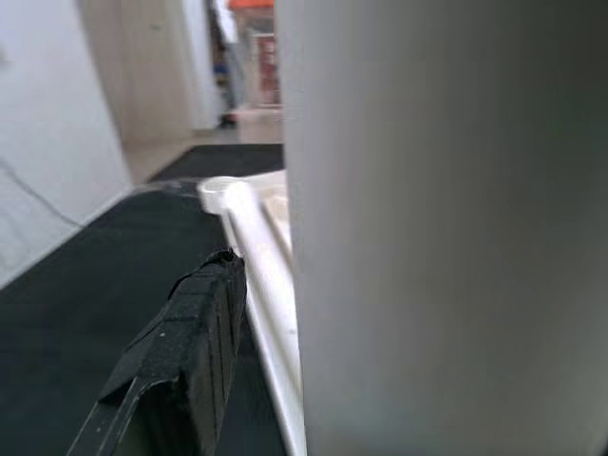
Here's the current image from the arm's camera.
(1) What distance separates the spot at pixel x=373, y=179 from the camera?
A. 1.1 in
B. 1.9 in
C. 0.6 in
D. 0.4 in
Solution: B
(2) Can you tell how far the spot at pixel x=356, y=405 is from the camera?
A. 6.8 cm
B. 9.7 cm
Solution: A
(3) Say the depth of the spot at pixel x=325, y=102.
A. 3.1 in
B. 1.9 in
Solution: B
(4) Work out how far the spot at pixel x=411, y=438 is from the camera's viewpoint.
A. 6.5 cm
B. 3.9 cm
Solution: A
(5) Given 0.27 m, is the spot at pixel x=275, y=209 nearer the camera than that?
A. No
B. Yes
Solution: A
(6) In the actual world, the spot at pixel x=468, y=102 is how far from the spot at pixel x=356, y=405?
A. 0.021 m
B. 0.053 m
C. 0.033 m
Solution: B
